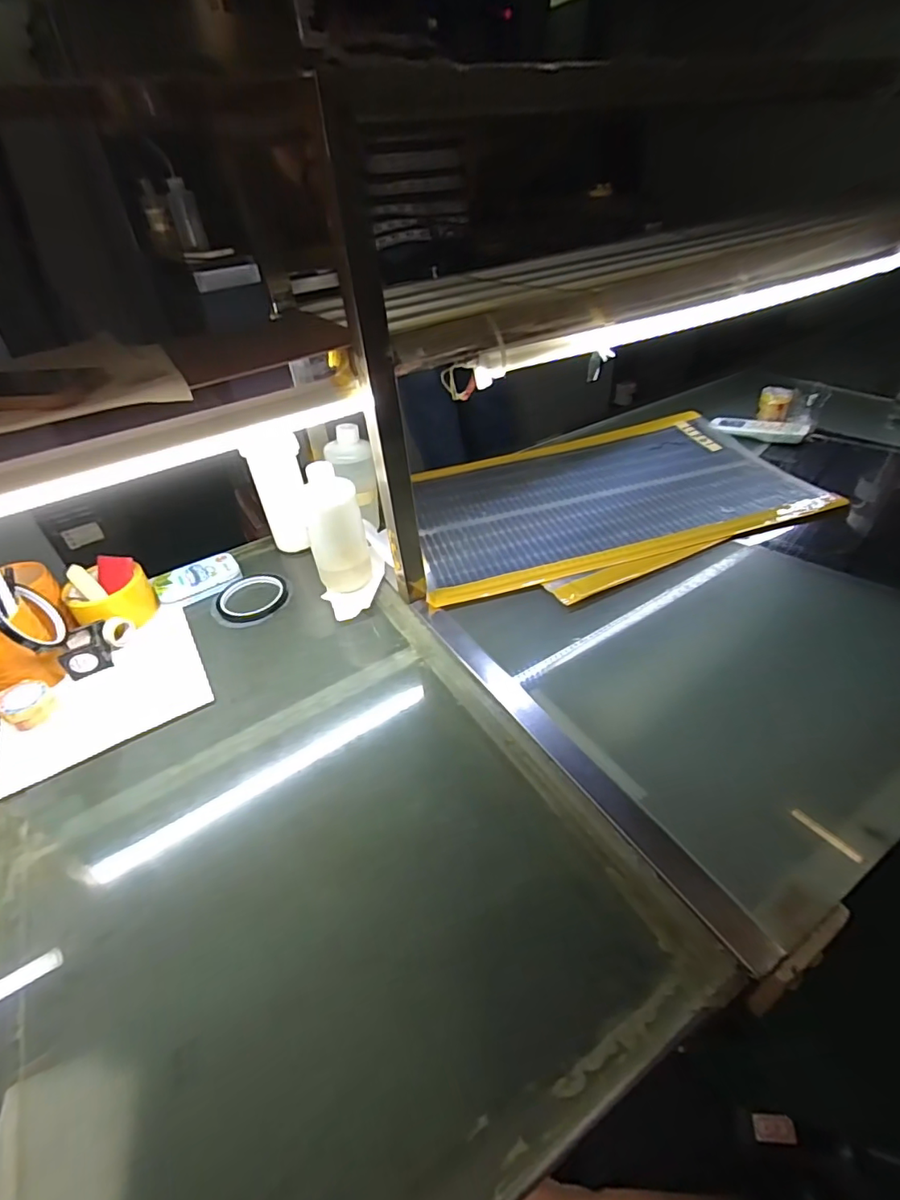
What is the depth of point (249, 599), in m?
0.712
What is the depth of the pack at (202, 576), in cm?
73.7
